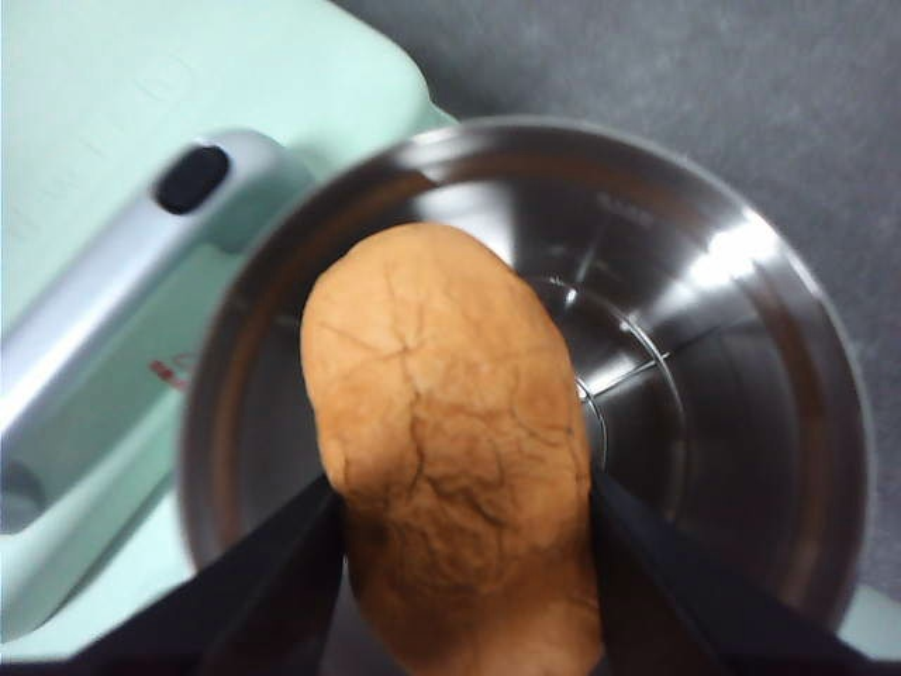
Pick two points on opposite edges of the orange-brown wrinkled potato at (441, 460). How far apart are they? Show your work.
Actual size ≈ 4.4 cm
Edge pixels: (331, 484), (585, 431)
Apparent size = sqrt((585 - 331)^2 + (484 - 431)^2) = 259 px
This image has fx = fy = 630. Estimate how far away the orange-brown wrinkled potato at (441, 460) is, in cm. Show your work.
Depth = focal length * actual size / apparent size = 630 * 4.4 / 259 = 10.7 cm
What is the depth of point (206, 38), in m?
0.231
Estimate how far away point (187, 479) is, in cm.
14.5
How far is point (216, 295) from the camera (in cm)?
20.7
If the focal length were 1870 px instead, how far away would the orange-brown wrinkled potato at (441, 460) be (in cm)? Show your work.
Depth = focal length * actual size / apparent size = 1870 * 4.4 / 259 = 31.8 cm
